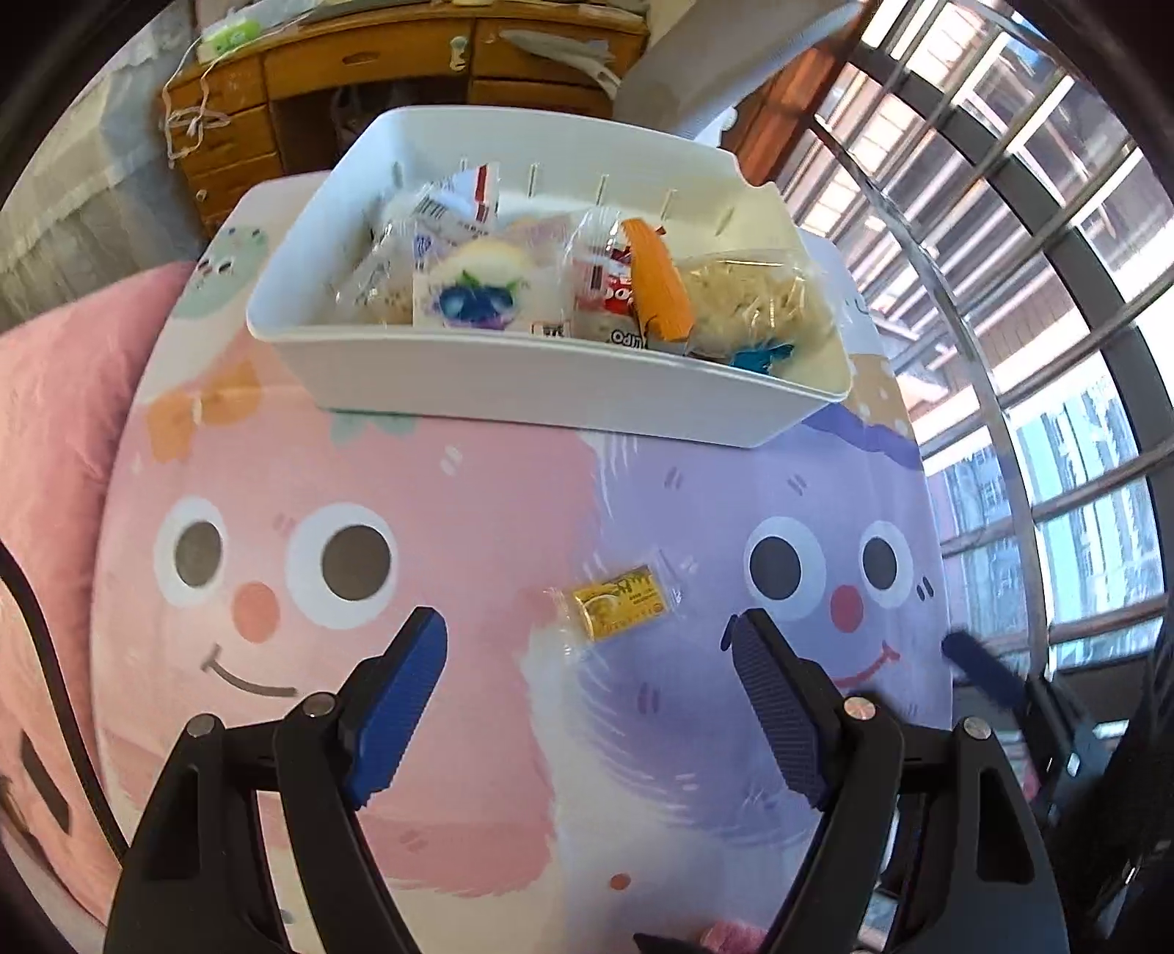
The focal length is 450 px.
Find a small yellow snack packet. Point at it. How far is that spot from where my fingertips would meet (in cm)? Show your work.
Where the fingertips would meet: at (583, 615), depth ≈ 13.1 cm
Small yellow snack packet: at (622, 604), depth ≈ 22.1 cm
Forward = object depth − fingertip depth = 22.1 − 13.1 = 9.0 cm
Right of the fingertips ≈ 1.9 cm
Down from the fingertips ≈ 1.8 cm
Straight-line distance = √(forward² + right² + down²) = √(9.0² + 1.9² + 1.8²) = 9.4 cm
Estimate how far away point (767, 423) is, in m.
0.24
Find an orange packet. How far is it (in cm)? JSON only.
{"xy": [661, 283], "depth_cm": 16.5}
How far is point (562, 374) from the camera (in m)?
0.20
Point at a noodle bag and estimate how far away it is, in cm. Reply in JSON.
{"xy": [749, 294], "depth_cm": 22.4}
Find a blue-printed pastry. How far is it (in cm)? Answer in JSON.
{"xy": [478, 294], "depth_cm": 17.6}
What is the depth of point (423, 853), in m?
0.17
